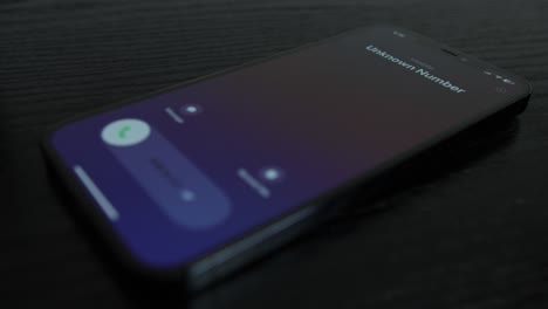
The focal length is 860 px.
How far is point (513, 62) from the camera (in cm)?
31.1
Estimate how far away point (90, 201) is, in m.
0.224
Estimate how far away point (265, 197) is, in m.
0.225
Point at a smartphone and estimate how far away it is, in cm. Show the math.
Position in the image: (268, 145)
Edges: (75, 205), (507, 71)
Apparent size = sqrt((507 - 75)**2 + (205 - 71)**2) = 452 px
Real size ~ 13.0 cm
Distance from the camera = focal length * real size / apparent size = 860 * 13.0 / 452 = 24.7 cm
